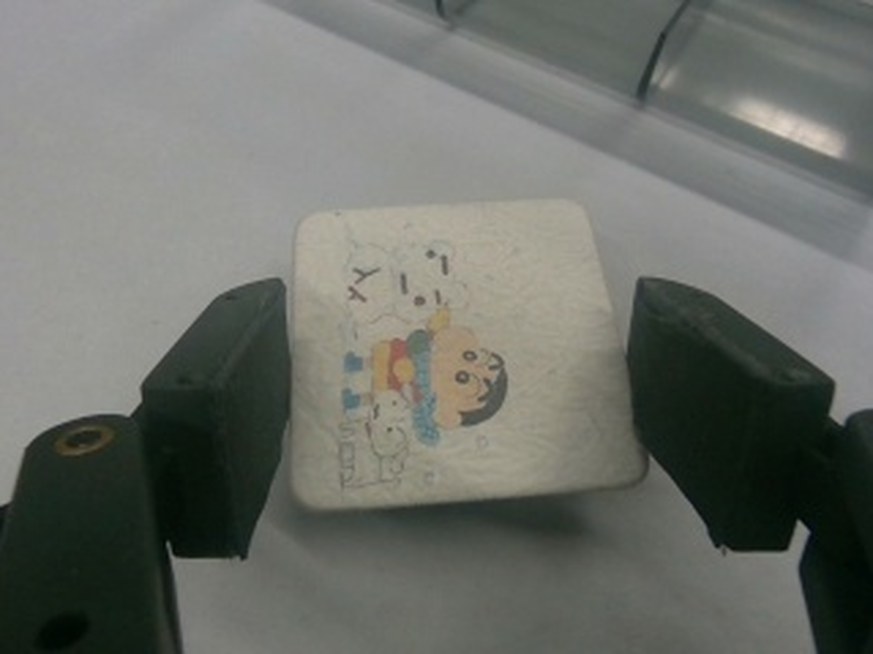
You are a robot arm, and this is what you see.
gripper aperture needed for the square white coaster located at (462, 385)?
That'd be about 51 millimetres.
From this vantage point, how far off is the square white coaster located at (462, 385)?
Maybe 89 millimetres.
